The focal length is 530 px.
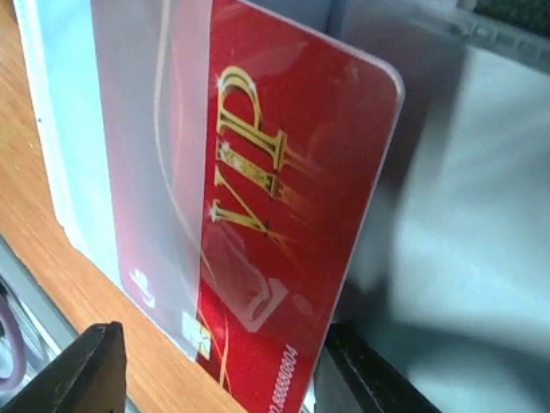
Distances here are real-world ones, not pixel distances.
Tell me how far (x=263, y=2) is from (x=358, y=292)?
51mm

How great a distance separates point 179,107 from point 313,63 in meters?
0.026

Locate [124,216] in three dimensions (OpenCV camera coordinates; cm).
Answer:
(-3.1, 0.2, 10.8)

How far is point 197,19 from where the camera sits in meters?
0.067

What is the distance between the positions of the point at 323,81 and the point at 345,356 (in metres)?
0.043

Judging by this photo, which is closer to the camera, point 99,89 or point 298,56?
point 298,56

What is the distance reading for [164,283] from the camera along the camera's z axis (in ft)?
0.356

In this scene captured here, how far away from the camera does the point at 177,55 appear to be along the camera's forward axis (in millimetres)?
73

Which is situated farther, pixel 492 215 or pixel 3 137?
pixel 3 137

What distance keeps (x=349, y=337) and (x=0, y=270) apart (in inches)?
9.28

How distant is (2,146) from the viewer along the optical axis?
0.181m

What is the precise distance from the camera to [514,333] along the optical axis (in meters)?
0.076

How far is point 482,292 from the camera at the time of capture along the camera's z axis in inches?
3.00

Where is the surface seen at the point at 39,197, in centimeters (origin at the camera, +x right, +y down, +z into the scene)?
(-8.3, -0.3, 17.9)

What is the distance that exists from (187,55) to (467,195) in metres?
0.041

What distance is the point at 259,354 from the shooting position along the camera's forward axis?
9.6 centimetres

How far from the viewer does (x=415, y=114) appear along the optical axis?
0.067 metres

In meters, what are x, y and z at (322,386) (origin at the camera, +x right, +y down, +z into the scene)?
(0.008, 0.032, 0.097)

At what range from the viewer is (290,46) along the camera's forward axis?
6.1cm

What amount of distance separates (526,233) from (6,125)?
0.524ft

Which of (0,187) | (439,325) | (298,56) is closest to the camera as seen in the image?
(298,56)

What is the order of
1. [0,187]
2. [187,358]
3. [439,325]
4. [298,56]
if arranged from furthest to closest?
[0,187]
[187,358]
[439,325]
[298,56]
